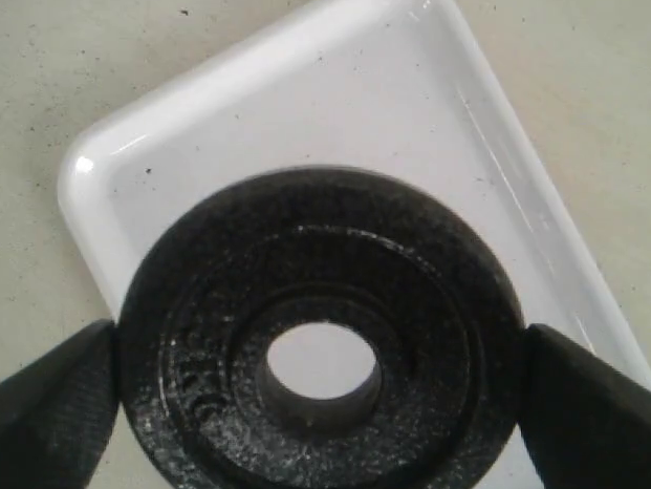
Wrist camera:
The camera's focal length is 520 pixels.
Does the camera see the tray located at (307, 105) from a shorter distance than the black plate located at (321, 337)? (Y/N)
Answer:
N
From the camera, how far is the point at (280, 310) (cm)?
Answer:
About 9.3 centimeters
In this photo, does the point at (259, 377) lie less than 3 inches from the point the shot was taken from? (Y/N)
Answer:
N
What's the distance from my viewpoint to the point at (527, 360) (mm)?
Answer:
About 98 millimeters
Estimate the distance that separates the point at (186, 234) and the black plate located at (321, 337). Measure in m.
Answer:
About 0.036 meters
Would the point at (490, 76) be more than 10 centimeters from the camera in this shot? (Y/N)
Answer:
Y
